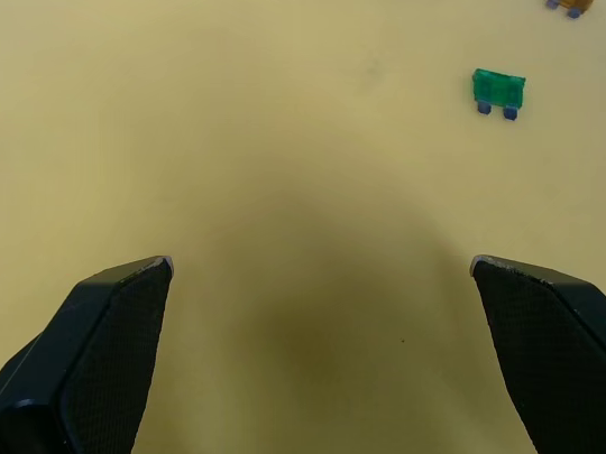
Prompt: How far is the green fuse located at x=497, y=90 beyond the spot at pixel x=247, y=441 as seen from the camera? Answer in a sentence.
Response: The distance from the camera to the green fuse located at x=497, y=90 exceeds that to the spot at pixel x=247, y=441 by 7 centimetres.

Prompt: How far is the spot at pixel x=512, y=94 beyond the spot at pixel x=595, y=323 as seen from the camera? Answer in a sentence.
Response: The distance from the camera to the spot at pixel x=512, y=94 exceeds that to the spot at pixel x=595, y=323 by 10 centimetres.

Prompt: How far is the spot at pixel x=488, y=318 beyond the spot at pixel x=104, y=451 as seen from the camera? Answer in a sentence.
Response: The distance from the camera to the spot at pixel x=488, y=318 exceeds that to the spot at pixel x=104, y=451 by 3 centimetres.

Prompt: is the spot at pixel x=477, y=104 nearer to camera compared to the spot at pixel x=235, y=376
Answer yes or no.
Response: No.

